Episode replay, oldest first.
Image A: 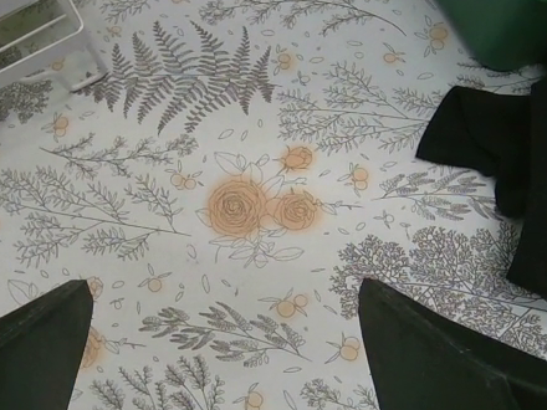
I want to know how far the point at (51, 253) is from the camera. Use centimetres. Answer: Around 33.0 centimeters.
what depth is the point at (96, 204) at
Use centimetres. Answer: Approximately 34.2 centimeters.
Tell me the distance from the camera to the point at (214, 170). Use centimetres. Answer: Maybe 34.9 centimeters.
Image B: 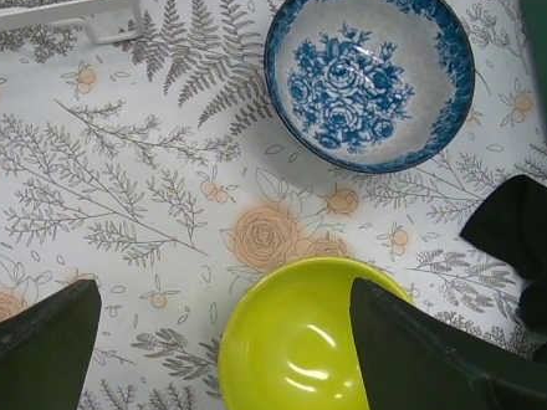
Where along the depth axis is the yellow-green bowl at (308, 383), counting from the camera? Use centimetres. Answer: Its depth is about 27.9 centimeters.
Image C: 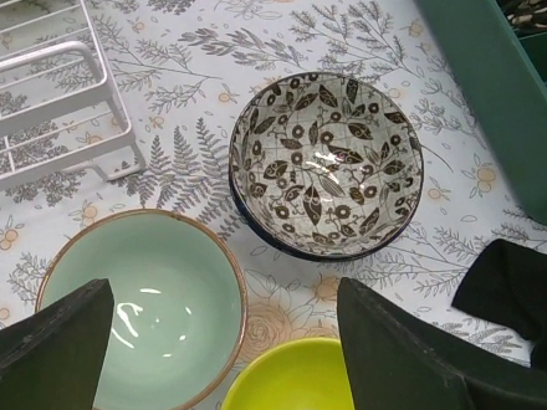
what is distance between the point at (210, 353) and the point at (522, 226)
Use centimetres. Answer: I'd say 23.7 centimeters.
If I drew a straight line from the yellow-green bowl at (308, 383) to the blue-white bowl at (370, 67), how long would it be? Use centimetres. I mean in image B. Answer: Close to 20.0 centimeters.
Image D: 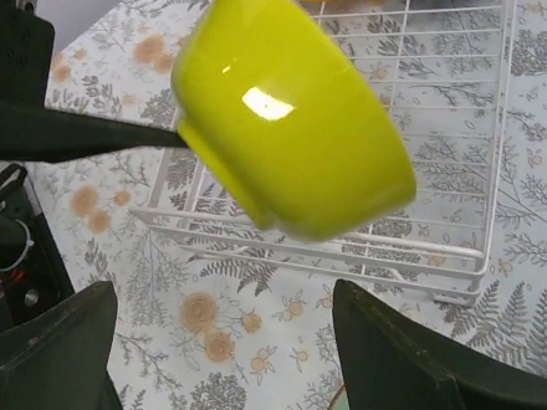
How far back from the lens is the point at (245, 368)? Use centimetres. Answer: About 43.9 centimeters from the camera.
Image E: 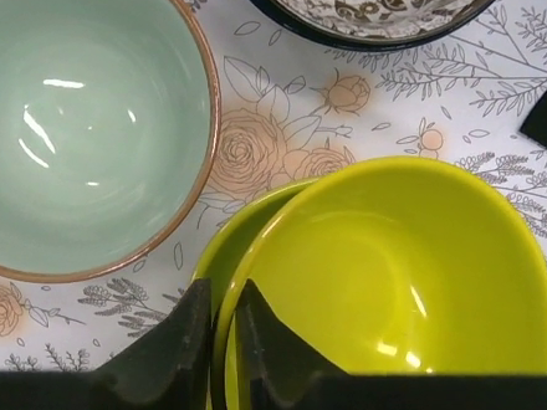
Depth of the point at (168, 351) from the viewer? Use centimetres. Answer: It's 8.7 centimeters away.
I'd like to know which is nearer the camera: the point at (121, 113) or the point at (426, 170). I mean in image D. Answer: It looks like the point at (426, 170) is nearer.
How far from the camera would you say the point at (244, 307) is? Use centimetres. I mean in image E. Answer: The depth is 12.0 centimeters.
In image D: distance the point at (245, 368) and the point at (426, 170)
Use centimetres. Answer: approx 24.6 centimeters
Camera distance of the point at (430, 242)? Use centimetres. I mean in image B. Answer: 32.8 centimeters, roughly.
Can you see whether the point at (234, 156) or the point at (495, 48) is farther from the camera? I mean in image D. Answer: It's the point at (495, 48).
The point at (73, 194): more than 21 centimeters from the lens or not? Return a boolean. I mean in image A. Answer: True
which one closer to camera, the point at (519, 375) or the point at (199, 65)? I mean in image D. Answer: That would be the point at (519, 375).
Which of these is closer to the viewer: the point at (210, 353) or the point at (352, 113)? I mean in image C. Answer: The point at (210, 353) is closer to the camera.
